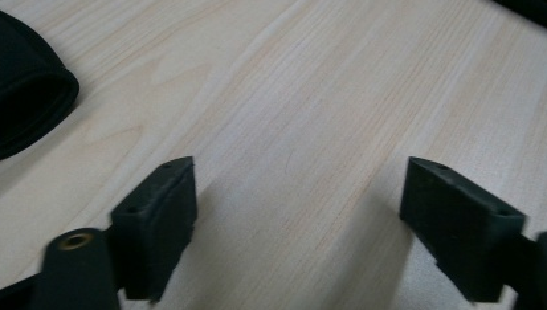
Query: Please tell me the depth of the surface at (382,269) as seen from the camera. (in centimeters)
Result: 9.9 cm
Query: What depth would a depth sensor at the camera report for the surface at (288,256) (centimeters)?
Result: 10.1 cm
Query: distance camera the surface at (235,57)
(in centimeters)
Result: 13.9 cm
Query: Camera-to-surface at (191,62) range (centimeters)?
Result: 13.7 cm
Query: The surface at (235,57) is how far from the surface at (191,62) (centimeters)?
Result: 2.1 cm
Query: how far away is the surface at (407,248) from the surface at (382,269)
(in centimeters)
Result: 1.2 cm
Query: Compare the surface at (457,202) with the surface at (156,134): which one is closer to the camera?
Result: the surface at (457,202)
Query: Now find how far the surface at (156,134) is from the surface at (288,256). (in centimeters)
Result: 7.3 cm
